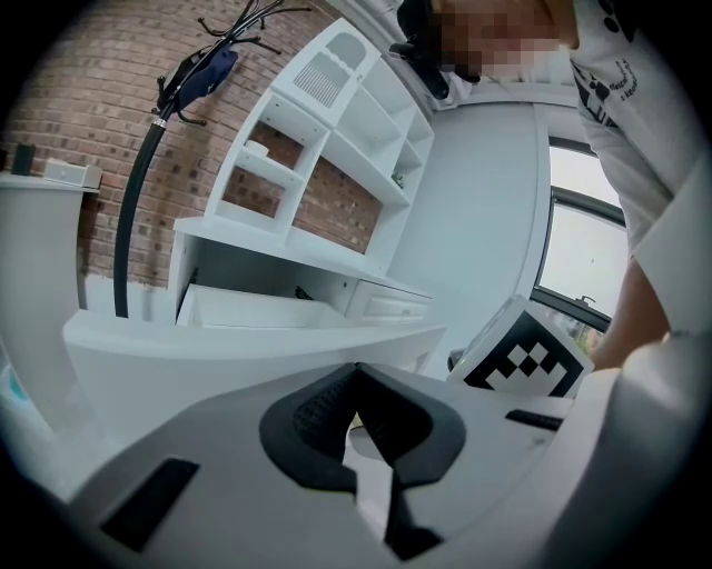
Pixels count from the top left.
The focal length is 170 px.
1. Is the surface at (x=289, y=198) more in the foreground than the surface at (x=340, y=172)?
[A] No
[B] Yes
[B]
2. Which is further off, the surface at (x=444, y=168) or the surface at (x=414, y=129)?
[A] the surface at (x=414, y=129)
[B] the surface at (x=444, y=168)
[B]
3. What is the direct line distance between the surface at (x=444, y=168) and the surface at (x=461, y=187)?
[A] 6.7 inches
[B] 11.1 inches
[B]
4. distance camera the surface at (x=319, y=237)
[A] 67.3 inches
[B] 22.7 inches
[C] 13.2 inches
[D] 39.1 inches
[D]
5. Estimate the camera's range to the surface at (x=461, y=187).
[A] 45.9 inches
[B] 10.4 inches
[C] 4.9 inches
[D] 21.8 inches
[A]
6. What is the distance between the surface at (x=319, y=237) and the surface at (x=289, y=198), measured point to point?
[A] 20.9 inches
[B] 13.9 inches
[B]
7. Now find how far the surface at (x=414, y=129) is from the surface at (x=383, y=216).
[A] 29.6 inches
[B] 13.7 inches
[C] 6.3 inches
[A]
